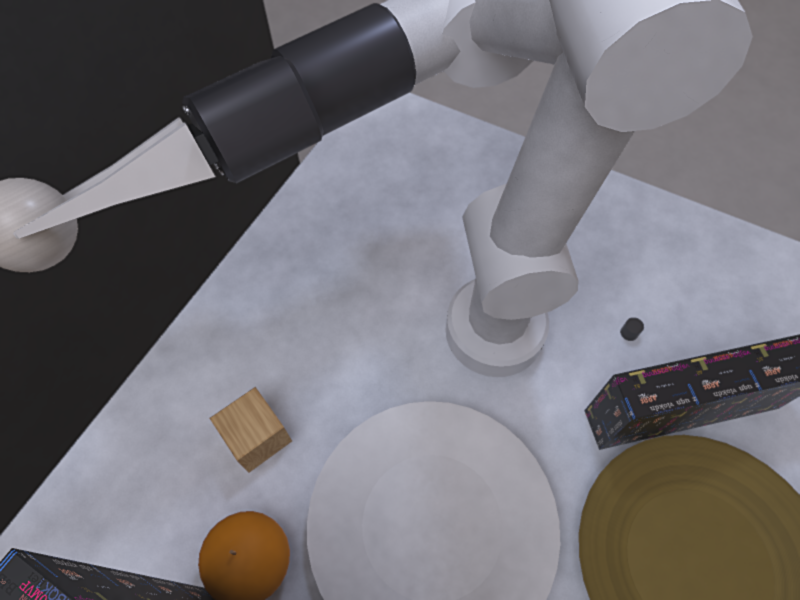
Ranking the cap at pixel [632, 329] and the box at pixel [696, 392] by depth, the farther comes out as the cap.
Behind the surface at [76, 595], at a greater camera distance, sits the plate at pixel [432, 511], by 27.6 cm.
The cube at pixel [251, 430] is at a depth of 51.1 cm.
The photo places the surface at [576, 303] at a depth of 61.8 cm.
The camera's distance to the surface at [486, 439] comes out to 53.8 cm.
